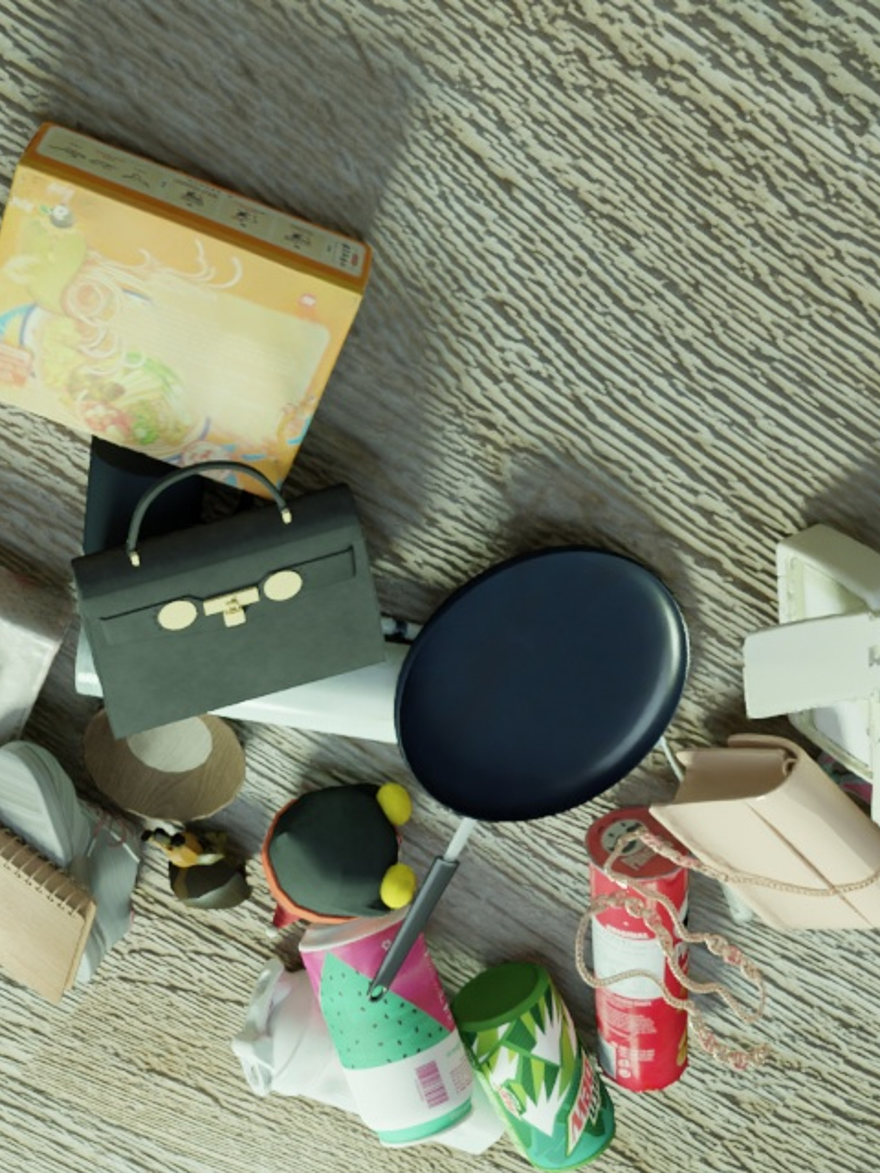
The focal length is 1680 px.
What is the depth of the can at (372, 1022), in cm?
122.6
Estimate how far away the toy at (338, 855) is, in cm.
118.8
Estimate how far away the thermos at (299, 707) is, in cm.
110.5
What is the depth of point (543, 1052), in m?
1.230
